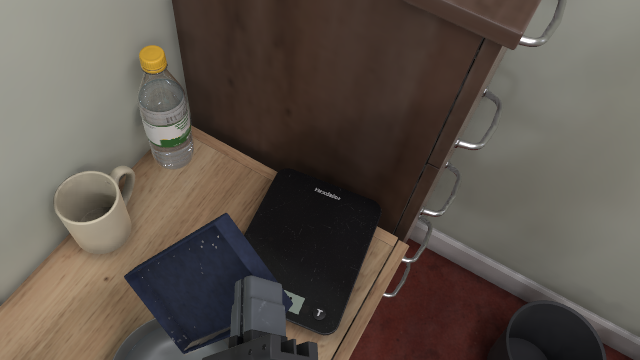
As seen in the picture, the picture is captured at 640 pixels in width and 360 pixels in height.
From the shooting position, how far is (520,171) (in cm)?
128.1

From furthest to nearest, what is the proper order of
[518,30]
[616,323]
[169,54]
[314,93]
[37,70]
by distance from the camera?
[616,323] > [169,54] > [314,93] > [37,70] > [518,30]

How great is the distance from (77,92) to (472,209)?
3.596 ft

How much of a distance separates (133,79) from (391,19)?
368mm

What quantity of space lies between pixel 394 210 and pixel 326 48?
28.7 cm

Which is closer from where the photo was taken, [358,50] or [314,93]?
[358,50]

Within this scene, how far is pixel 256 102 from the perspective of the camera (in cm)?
79.7

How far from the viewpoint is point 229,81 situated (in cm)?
79.3

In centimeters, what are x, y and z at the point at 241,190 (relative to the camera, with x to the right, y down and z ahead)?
(-11.9, 1.6, 83.5)

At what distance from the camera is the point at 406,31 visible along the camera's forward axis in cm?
56.3

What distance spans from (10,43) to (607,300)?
4.884 ft

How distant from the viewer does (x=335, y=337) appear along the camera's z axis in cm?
72.9

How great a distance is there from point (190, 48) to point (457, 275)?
1174mm

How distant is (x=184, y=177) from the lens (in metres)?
0.837

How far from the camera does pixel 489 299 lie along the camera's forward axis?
64.54 inches

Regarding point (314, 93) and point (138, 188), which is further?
point (138, 188)

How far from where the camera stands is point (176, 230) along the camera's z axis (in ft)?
2.590

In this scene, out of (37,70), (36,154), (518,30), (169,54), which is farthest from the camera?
(169,54)

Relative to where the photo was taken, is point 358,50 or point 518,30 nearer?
point 518,30

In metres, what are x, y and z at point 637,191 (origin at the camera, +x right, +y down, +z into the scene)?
(0.662, 0.024, 1.149)

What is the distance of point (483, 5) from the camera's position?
0.499m

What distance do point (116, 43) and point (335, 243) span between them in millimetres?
388

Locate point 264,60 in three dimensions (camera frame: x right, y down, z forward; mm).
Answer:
(-72, -155, 716)
